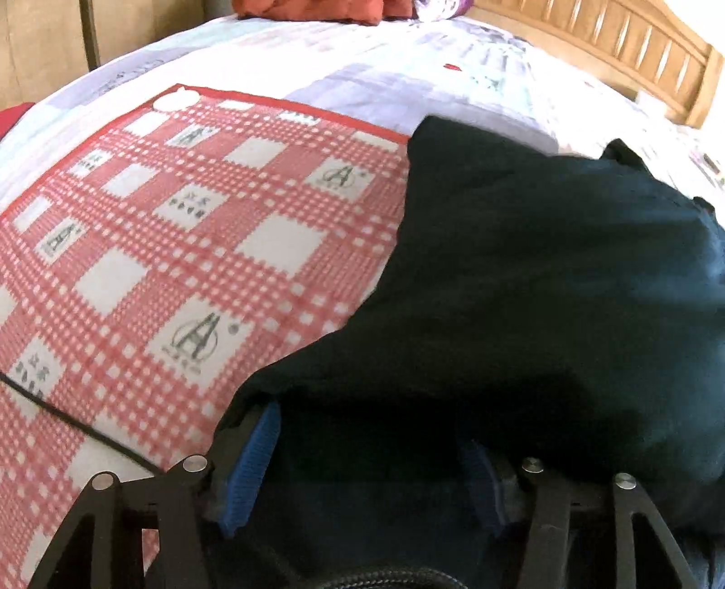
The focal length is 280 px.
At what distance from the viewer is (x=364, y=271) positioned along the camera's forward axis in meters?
0.15

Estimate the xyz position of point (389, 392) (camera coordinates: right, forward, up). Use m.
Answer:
(0.010, 0.096, -0.032)

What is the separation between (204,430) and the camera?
101 millimetres

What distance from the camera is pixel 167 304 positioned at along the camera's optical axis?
0.415 ft

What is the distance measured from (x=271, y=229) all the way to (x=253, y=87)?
23.9 cm

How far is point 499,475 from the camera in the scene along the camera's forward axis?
6.4 cm

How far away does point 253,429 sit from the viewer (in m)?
0.09

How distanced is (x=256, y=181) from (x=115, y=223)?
113mm

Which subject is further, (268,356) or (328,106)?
(328,106)

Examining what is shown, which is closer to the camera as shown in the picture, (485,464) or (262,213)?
(485,464)

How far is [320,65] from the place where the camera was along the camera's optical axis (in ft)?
0.98

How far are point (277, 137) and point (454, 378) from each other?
0.22 metres

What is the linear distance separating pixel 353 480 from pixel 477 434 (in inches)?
2.07

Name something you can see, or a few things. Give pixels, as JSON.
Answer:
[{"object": "thin black cord", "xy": [67, 417]}, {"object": "large dark navy garment", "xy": [521, 282]}, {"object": "orange-red pillow", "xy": [313, 9]}, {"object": "wooden headboard", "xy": [635, 49]}, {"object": "pale lilac sheet", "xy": [362, 67]}]

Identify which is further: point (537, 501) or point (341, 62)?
point (341, 62)

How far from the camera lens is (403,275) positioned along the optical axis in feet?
0.42

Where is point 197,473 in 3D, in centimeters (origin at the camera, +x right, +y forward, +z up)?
(-4.6, 6.2, -5.0)

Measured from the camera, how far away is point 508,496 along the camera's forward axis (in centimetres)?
5.8
